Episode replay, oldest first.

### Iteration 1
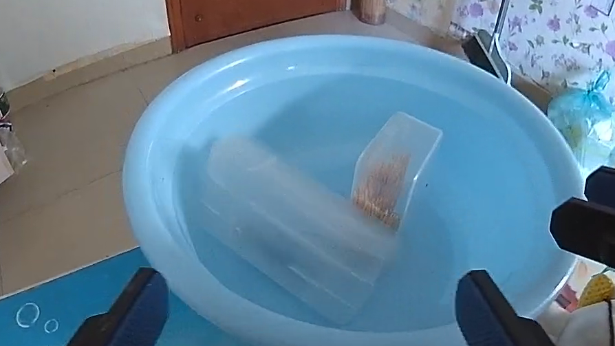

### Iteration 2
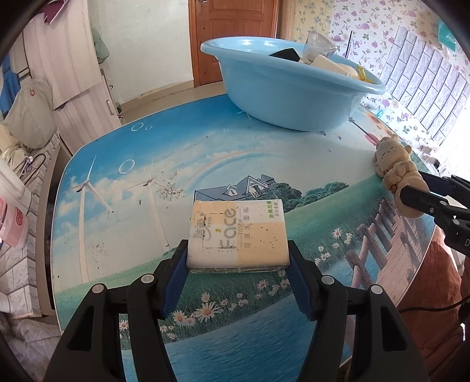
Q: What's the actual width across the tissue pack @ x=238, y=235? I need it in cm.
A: 6.1 centimeters
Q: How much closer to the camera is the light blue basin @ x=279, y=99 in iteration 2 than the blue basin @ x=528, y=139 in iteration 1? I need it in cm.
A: 8.4 centimeters
